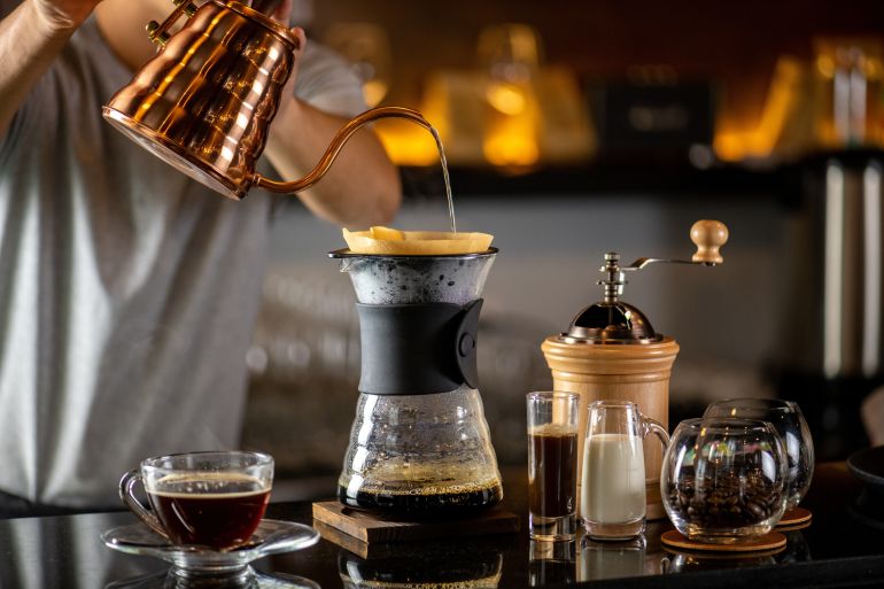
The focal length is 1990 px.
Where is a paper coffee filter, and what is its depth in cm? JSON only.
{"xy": [416, 242], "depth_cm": 153.8}
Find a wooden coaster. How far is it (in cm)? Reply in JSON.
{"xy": [410, 528], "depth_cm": 152.8}
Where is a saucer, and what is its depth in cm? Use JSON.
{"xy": [207, 556], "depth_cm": 142.0}
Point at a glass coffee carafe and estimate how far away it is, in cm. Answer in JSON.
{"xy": [418, 388], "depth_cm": 154.3}
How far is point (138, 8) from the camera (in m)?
2.004
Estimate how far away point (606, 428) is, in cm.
152.6
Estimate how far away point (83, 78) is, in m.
2.084
